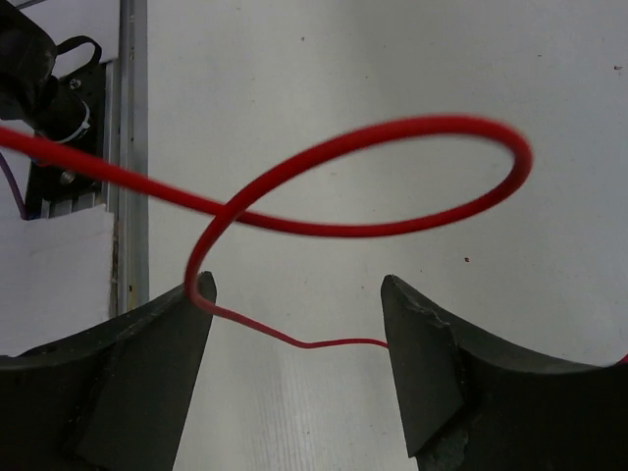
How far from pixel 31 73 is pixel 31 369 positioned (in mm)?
442

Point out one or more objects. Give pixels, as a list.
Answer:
- cord (343, 186)

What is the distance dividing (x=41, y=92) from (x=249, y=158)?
0.751 feet

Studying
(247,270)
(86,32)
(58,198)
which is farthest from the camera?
(86,32)

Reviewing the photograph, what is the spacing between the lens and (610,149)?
332mm

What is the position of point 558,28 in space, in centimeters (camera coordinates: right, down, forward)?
(25.2, -21.9, 39.1)

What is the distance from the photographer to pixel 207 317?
14.5 centimetres

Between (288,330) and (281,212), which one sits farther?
(281,212)

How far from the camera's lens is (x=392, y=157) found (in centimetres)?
37.5

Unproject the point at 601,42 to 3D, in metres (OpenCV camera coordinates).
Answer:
(0.283, -0.195, 0.374)

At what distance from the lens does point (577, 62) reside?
0.372 meters

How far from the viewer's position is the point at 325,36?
457 millimetres

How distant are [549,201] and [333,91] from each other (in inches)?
9.55

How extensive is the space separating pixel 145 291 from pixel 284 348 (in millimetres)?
155

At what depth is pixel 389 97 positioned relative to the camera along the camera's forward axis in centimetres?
40.3

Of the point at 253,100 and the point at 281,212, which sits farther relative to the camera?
the point at 253,100

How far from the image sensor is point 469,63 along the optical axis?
0.399 meters

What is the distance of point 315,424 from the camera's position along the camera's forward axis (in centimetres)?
29.9
